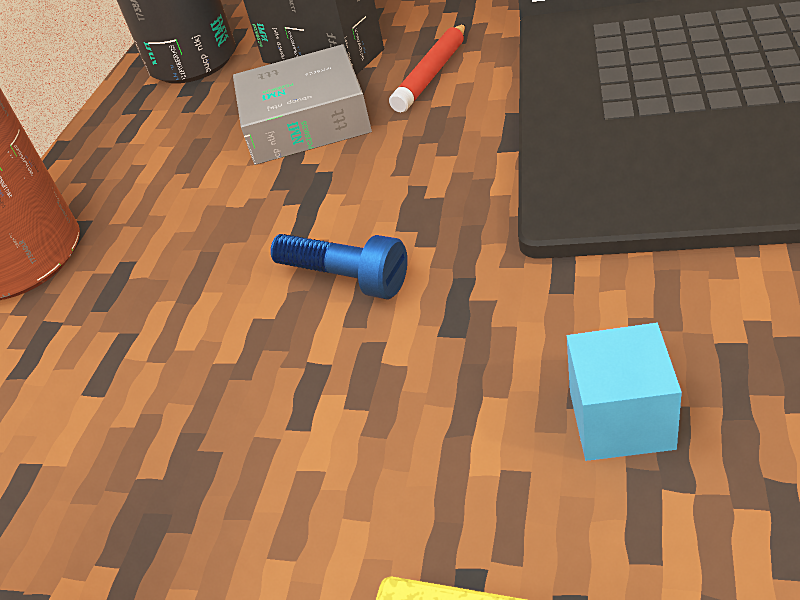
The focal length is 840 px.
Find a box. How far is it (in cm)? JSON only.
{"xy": [300, 104], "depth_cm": 51.2}
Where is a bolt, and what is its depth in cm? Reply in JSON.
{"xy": [364, 264], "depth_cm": 40.0}
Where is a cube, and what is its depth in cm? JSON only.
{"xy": [623, 392], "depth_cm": 30.8}
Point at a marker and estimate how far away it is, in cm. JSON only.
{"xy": [426, 69], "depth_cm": 55.0}
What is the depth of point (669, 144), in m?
0.447
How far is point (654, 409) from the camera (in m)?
0.310
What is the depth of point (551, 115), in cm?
48.6
